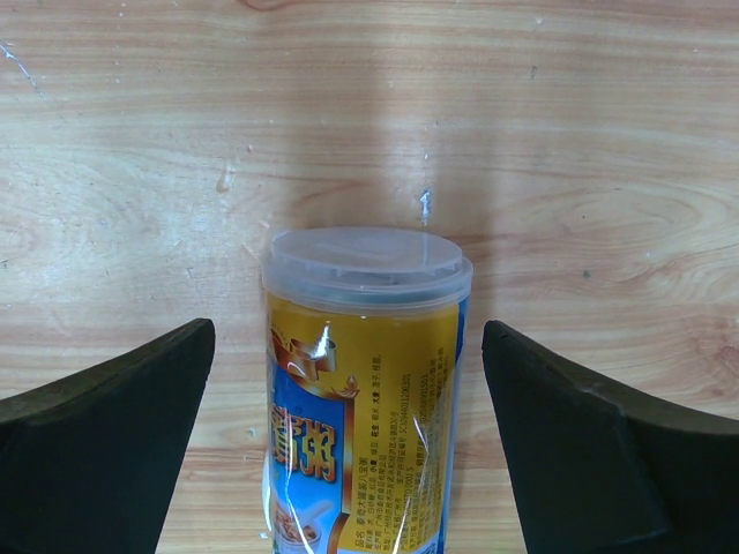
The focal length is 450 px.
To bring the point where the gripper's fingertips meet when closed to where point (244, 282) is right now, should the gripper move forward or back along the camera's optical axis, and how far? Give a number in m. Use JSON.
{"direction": "forward", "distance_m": 0.033}

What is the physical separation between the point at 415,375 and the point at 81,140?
15.0 cm

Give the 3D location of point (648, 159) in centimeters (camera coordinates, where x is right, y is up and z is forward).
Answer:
(10.7, 4.4, 16.9)

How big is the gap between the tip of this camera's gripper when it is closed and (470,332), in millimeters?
64

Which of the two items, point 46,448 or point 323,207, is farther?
point 323,207

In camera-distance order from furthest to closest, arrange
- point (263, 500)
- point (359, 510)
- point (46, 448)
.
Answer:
point (263, 500) → point (359, 510) → point (46, 448)

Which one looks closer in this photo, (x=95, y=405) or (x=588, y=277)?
(x=95, y=405)

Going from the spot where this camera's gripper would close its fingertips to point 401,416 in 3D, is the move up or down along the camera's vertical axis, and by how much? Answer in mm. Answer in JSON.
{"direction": "down", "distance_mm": 21}

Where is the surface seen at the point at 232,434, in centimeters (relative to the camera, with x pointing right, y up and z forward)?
(-6.0, -7.2, 20.1)

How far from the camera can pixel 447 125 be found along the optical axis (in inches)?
6.53

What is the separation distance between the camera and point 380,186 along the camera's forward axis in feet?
0.563

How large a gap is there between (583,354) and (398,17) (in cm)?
15.3

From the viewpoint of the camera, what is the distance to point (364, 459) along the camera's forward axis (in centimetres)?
13.4

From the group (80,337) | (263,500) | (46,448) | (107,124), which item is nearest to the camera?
(46,448)

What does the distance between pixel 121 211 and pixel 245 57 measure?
7.6 cm

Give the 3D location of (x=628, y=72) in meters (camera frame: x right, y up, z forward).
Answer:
(0.095, 0.073, 0.161)

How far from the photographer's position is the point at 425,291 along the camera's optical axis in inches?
4.67

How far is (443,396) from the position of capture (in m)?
0.131

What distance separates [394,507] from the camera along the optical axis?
13.6 cm

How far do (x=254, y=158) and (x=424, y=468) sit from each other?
12.3cm

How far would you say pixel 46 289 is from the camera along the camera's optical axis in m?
0.182

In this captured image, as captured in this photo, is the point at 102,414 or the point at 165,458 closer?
the point at 102,414

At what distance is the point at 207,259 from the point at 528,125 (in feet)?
0.439

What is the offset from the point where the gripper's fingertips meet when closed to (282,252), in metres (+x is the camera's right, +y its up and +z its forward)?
(-0.025, 0.028, 0.020)

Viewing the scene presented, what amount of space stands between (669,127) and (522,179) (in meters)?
0.057

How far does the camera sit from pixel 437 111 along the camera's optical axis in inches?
6.48

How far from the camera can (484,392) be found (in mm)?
196
